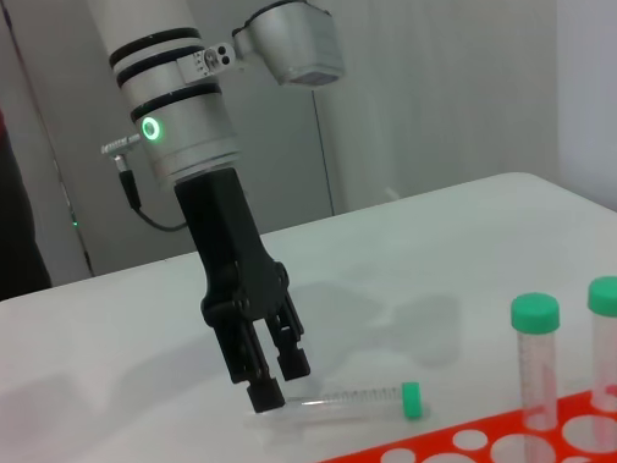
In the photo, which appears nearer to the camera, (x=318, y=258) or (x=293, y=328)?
(x=293, y=328)

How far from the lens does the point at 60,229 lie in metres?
1.839

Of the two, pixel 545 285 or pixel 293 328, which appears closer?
pixel 293 328

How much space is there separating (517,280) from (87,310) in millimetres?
408

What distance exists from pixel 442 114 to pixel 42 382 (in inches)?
29.58

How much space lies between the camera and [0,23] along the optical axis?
1.633 meters

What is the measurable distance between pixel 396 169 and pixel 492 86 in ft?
1.398

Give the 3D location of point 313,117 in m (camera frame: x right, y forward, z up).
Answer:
(0.012, 1.782, 0.273)

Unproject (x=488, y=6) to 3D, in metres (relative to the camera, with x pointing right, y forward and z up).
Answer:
(0.230, 0.953, 0.288)

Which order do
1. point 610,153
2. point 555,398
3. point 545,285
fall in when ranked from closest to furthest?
1. point 555,398
2. point 545,285
3. point 610,153

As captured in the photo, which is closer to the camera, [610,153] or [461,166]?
[610,153]

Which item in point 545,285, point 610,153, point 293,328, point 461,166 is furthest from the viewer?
point 461,166

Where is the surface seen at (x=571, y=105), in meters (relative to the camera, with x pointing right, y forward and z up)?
(0.297, 0.837, 0.142)

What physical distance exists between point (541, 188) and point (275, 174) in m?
1.048

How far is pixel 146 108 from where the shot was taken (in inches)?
17.37

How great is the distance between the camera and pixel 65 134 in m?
1.739

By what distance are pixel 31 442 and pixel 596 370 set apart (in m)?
0.388

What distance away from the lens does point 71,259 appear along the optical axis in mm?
1868

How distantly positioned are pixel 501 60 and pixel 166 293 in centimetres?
52.7

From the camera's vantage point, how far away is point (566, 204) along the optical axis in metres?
0.813

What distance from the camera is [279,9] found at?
432mm

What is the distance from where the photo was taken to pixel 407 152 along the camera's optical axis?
4.346 ft

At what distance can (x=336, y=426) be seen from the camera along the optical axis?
1.652 feet
